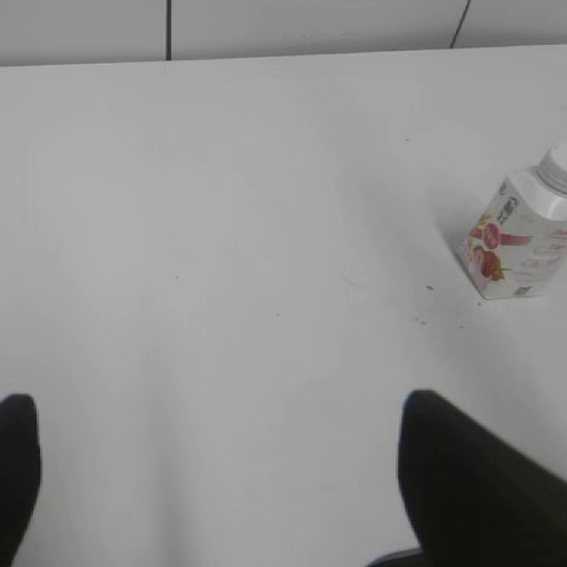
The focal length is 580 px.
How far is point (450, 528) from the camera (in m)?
0.099
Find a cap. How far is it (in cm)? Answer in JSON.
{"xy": [562, 169], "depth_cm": 35.8}
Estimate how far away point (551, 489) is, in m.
0.082
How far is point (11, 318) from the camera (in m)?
0.411
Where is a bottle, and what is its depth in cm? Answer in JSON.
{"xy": [520, 241], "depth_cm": 38.8}
